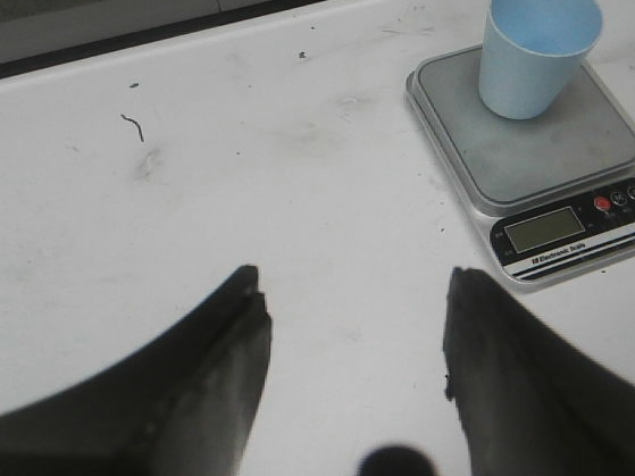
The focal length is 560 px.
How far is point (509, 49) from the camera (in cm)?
35.7
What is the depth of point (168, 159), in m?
0.444
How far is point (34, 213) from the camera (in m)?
0.415
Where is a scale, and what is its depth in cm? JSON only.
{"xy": [561, 194], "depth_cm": 40.5}
